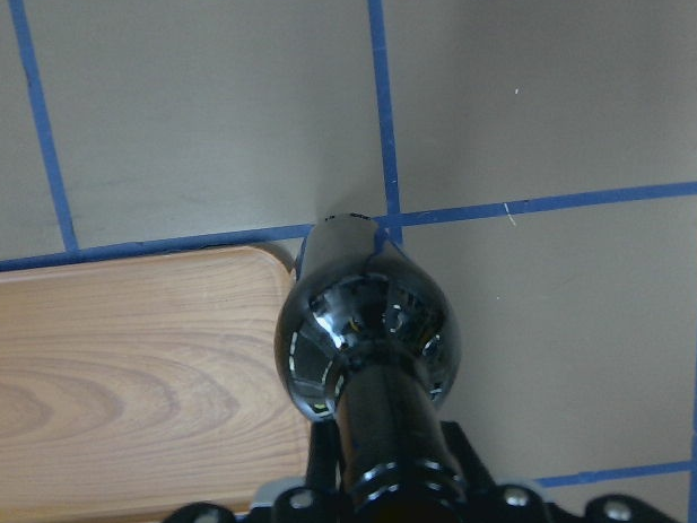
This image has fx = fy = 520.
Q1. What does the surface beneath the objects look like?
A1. It is a plain grey surface marked with a grid of blue lines.

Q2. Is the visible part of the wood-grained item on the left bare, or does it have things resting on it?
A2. The visible part of it is bare.

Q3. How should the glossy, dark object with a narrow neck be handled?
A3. Grip it firmly and avoid knocking it.

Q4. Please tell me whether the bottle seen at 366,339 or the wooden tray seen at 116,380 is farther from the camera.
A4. The wooden tray

